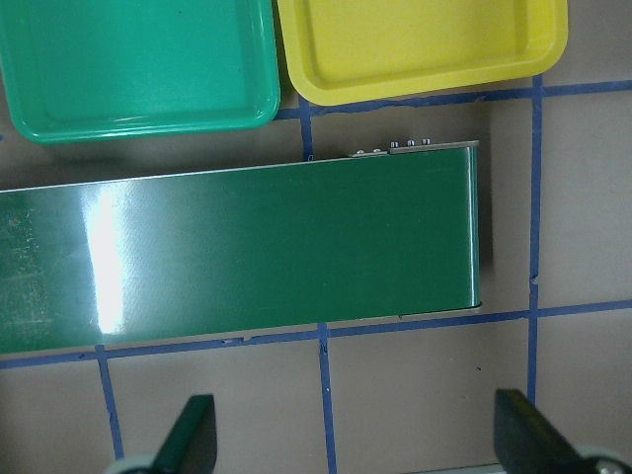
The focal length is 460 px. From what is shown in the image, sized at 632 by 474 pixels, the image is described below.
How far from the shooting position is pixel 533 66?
16.86 inches

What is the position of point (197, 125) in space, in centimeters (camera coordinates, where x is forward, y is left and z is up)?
(43.3, 11.4, 10.5)

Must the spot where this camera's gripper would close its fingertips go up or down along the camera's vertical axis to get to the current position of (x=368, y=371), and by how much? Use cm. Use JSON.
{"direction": "down", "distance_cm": 9.6}

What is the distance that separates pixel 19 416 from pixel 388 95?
0.535m

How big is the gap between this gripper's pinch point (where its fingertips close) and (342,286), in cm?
26.7

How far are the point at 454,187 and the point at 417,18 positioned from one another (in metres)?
0.172

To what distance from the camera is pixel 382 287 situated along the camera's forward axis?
0.427 metres

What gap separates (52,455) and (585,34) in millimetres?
738

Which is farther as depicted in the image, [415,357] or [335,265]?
[415,357]

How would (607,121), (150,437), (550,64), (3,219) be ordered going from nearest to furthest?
(3,219)
(550,64)
(607,121)
(150,437)

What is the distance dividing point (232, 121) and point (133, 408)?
34.1 cm

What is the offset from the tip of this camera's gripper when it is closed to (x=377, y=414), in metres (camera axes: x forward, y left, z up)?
(0.376, -0.058, -0.149)

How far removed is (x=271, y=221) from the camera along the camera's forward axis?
1.351 ft

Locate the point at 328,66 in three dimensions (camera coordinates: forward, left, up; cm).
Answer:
(45.0, -1.0, 16.7)

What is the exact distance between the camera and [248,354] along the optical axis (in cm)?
51.2

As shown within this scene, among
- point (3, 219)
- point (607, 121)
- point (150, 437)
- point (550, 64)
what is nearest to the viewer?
point (3, 219)

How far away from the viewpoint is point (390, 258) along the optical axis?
42.2 cm

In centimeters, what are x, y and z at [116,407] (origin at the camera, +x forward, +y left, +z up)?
(52.1, 23.0, -19.3)

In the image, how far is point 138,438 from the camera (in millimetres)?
531

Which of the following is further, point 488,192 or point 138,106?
point 488,192

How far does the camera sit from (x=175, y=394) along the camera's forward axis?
52.0cm

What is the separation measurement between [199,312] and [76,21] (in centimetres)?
29.9

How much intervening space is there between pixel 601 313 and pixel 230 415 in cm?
43.9

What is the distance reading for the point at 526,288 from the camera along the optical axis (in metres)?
0.510

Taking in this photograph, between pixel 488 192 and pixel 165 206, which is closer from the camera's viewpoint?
pixel 165 206

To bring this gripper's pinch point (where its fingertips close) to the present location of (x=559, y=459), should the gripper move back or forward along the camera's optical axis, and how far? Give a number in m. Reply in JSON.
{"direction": "back", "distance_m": 0.051}

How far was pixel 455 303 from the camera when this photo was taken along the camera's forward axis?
1.420ft
